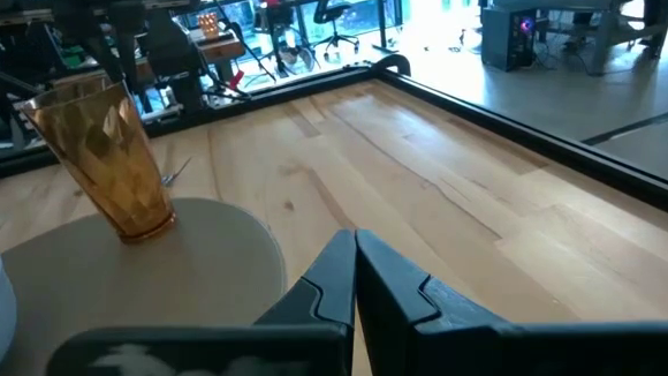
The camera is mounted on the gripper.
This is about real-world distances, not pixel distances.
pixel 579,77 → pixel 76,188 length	3426 mm
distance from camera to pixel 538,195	355 mm
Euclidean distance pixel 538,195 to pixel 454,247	109 mm
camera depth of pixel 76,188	543 mm
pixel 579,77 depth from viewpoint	2938 mm
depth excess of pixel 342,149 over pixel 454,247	197 mm
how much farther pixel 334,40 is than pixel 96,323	4144 mm
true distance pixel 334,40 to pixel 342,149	4280 mm
